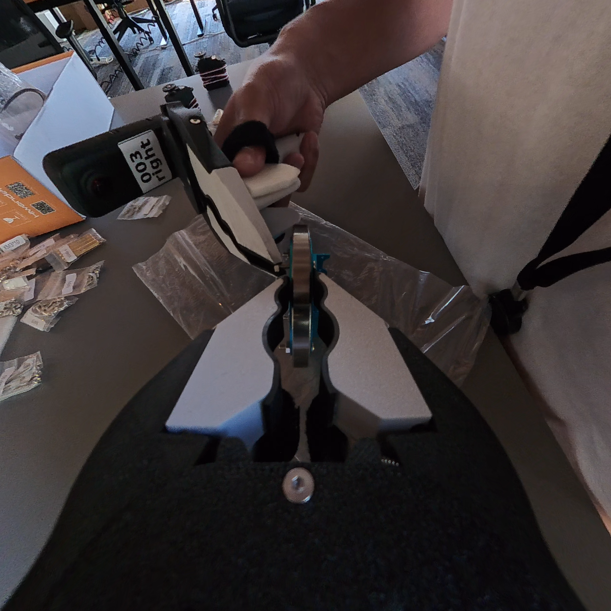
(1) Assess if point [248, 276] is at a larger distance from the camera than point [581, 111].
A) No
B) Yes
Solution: B
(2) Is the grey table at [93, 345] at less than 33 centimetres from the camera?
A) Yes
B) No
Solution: A
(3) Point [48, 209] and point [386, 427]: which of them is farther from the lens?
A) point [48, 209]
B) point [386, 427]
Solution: A
